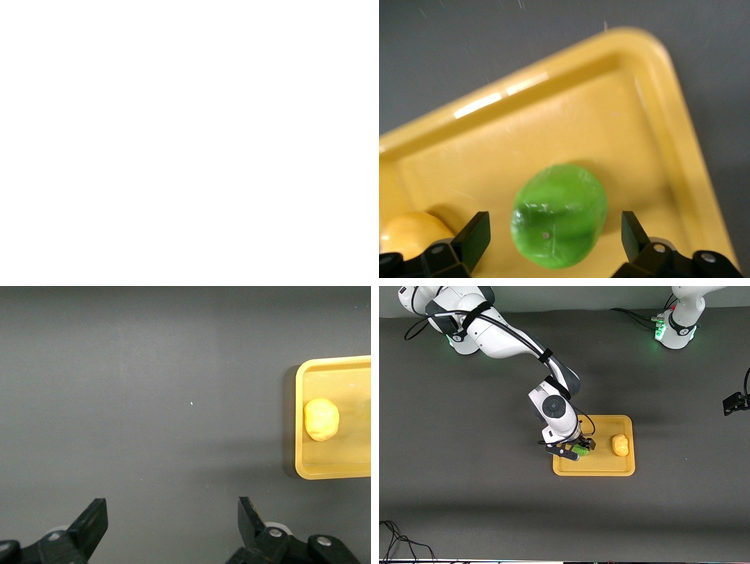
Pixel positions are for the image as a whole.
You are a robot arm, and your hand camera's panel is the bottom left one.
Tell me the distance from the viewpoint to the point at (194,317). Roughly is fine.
48cm

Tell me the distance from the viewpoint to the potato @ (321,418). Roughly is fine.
46cm

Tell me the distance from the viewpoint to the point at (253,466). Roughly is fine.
53cm

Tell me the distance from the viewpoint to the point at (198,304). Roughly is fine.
48cm

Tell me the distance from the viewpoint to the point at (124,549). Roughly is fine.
57cm

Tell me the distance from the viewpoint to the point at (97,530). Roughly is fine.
14cm

